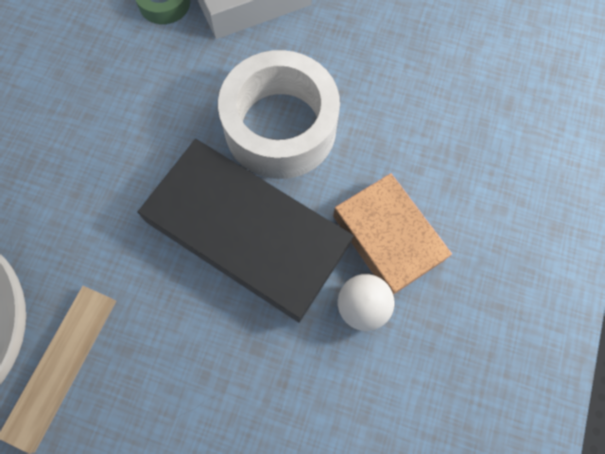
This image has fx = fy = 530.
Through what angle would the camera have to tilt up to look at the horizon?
72 degrees
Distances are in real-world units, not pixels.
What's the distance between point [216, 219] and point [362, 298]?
143 mm
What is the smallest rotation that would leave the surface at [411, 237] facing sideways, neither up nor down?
90 degrees
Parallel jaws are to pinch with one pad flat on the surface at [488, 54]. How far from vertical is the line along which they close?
0 degrees
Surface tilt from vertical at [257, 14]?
0 degrees
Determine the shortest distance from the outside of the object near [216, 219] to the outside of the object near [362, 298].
15 mm
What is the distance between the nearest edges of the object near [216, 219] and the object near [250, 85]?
10 mm
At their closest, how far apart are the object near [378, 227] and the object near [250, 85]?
50 mm
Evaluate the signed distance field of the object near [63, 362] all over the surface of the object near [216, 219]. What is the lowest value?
71 mm
